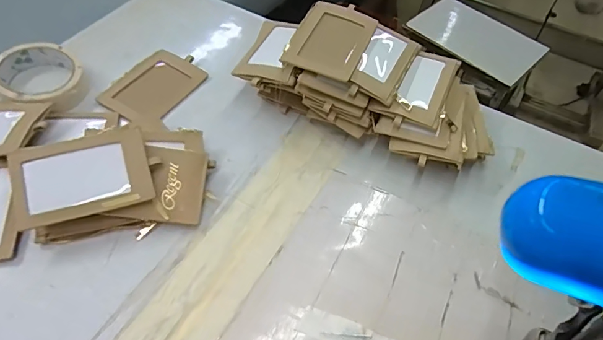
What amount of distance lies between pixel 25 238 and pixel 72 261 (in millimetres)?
45

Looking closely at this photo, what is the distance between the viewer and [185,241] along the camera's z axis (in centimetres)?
38.6

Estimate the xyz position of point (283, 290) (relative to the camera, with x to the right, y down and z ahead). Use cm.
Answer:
(-1.6, 10.5, 36.5)

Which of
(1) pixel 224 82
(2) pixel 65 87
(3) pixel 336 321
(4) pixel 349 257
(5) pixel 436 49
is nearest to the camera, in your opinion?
(3) pixel 336 321

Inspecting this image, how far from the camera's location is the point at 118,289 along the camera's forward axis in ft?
1.16

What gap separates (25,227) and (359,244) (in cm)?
28.9

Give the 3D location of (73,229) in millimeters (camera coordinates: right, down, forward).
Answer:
(-201, 53, 372)

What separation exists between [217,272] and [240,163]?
0.415 feet

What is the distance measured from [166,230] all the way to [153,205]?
27 mm

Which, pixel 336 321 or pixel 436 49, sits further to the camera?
pixel 436 49

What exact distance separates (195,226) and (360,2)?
131.9cm

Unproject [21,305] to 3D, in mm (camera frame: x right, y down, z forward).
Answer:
(-226, 110, 339)

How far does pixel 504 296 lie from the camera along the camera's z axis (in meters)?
0.37

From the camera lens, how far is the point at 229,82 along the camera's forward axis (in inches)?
20.30

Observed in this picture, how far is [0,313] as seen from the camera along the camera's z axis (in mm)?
334

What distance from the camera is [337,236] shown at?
15.69 inches

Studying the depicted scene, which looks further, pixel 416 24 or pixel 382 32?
pixel 416 24

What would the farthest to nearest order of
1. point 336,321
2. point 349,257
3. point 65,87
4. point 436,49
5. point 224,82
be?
point 436,49 > point 224,82 > point 65,87 > point 349,257 > point 336,321

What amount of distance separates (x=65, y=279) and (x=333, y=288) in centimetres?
22.8

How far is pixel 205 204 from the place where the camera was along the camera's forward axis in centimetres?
40.6

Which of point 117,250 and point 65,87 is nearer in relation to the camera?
point 117,250

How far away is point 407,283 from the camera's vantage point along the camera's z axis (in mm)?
373

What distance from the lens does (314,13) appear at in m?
0.47
